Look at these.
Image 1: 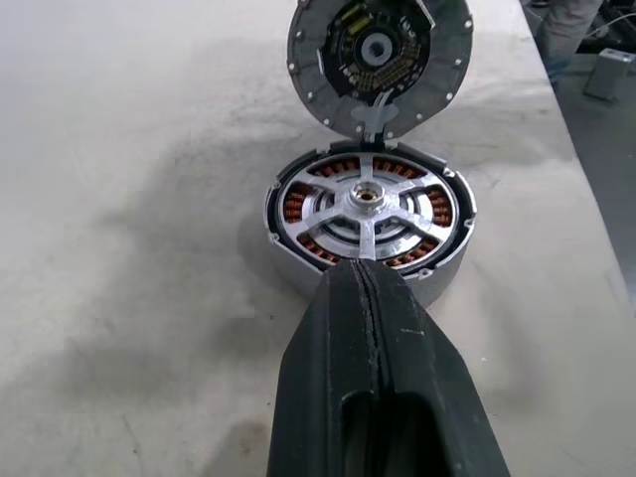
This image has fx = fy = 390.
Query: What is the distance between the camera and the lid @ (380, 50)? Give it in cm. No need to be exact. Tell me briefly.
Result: Measured from the camera, the lid @ (380, 50) is 17cm away.
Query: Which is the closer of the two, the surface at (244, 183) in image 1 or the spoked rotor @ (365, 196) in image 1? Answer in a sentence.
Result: The nearer to the camera, of the surface at (244, 183) in image 1 and the spoked rotor @ (365, 196) in image 1, is the spoked rotor @ (365, 196) in image 1.
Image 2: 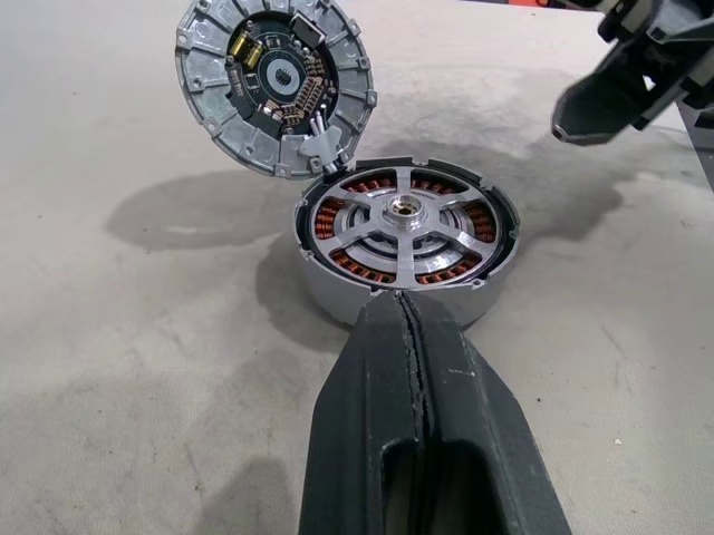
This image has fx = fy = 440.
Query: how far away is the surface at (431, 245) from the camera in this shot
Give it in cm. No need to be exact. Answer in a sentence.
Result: The distance between the lens and the surface at (431, 245) is 18cm.
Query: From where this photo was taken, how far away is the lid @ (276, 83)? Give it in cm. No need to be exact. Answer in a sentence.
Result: From the viewpoint of this photo, the lid @ (276, 83) is 20cm away.
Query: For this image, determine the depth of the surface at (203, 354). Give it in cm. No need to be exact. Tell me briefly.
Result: The surface at (203, 354) appears at a camera distance of 17cm.
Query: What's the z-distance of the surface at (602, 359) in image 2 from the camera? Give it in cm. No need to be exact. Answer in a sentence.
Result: The z-distance from the camera to the surface at (602, 359) in image 2 is 17cm.
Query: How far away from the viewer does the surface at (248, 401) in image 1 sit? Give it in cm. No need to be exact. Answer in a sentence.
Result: The camera sees the surface at (248, 401) in image 1 at a depth of 15cm.
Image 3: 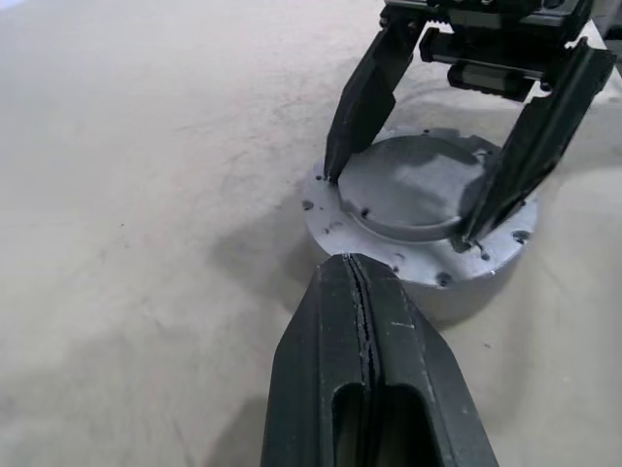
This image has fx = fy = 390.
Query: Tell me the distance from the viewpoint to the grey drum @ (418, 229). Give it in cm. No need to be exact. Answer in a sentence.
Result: The photo places the grey drum @ (418, 229) at a depth of 14cm.
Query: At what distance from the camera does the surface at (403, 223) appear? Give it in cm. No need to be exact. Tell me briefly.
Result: The surface at (403, 223) appears at a camera distance of 14cm.
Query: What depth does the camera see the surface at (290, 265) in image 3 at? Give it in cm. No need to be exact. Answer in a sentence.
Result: Looking through the camera, the surface at (290, 265) in image 3 is about 18cm away.
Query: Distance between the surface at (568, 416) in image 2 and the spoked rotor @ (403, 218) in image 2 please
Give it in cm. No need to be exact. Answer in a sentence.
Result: The distance separating the surface at (568, 416) in image 2 and the spoked rotor @ (403, 218) in image 2 is roughly 10cm.
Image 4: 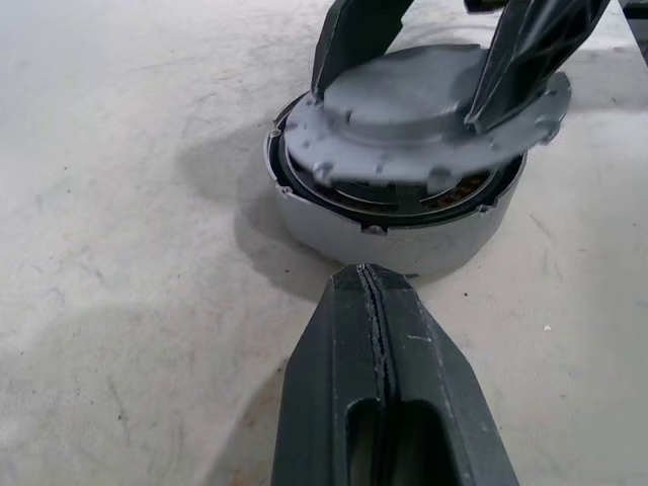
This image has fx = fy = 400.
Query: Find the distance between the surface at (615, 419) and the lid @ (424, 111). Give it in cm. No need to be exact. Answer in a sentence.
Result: The actual distance between the surface at (615, 419) and the lid @ (424, 111) is close to 10cm.
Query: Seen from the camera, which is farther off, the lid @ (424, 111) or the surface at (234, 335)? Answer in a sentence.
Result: Ranking the lid @ (424, 111) and the surface at (234, 335) by depth, the farther comes out as the surface at (234, 335).
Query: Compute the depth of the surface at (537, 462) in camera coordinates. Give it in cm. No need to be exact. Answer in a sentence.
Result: The distance from the camera to the surface at (537, 462) is 10cm.
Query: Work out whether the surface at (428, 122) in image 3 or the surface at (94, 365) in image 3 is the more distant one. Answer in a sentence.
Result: Looking at the surface at (428, 122) in image 3 and the surface at (94, 365) in image 3, the one further back is the surface at (428, 122) in image 3.
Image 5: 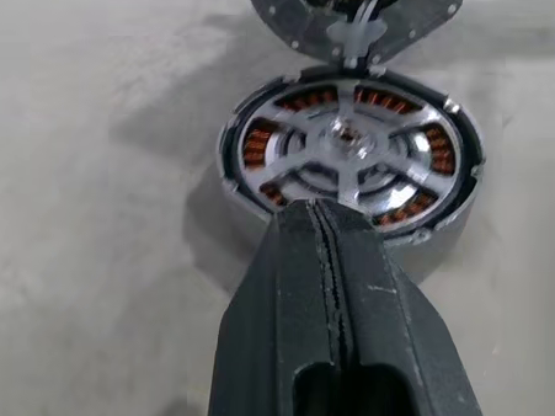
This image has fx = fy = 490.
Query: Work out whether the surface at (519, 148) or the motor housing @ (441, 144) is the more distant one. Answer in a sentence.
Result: Between the motor housing @ (441, 144) and the surface at (519, 148), the one that lies farther from the camera is the surface at (519, 148).
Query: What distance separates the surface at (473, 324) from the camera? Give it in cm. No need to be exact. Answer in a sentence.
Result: From the viewpoint of this photo, the surface at (473, 324) is 16cm away.
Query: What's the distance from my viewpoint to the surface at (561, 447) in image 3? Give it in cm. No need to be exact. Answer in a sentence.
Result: The z-distance from the camera to the surface at (561, 447) in image 3 is 12cm.
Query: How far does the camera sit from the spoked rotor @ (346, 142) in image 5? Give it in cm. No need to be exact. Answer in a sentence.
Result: Looking through the camera, the spoked rotor @ (346, 142) in image 5 is about 17cm away.
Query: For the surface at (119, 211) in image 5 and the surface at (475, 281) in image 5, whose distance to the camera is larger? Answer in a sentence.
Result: Between the surface at (119, 211) in image 5 and the surface at (475, 281) in image 5, the more distant from the lens is the surface at (119, 211) in image 5.
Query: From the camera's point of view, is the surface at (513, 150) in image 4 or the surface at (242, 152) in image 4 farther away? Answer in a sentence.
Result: Checking the surface at (242, 152) in image 4 against the surface at (513, 150) in image 4, the farther from the camera turns out to be the surface at (242, 152) in image 4.
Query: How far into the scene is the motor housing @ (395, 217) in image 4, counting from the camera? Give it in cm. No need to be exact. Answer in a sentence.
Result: The estimated depth of the motor housing @ (395, 217) in image 4 from the camera is 12cm.
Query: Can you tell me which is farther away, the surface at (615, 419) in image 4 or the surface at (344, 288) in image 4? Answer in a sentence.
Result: Checking the surface at (615, 419) in image 4 against the surface at (344, 288) in image 4, the farther from the camera turns out to be the surface at (615, 419) in image 4.
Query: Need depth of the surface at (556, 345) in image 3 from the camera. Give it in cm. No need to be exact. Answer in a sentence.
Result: The distance between the lens and the surface at (556, 345) in image 3 is 14cm.
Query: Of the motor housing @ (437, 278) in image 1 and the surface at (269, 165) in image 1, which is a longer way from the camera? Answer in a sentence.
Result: Comparing how far the motor housing @ (437, 278) in image 1 and the surface at (269, 165) in image 1 are from the camera, the farther is the surface at (269, 165) in image 1.
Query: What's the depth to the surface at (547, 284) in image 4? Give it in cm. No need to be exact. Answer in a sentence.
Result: From the lens, the surface at (547, 284) in image 4 is about 14cm away.
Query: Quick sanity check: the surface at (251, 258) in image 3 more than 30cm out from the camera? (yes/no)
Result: no
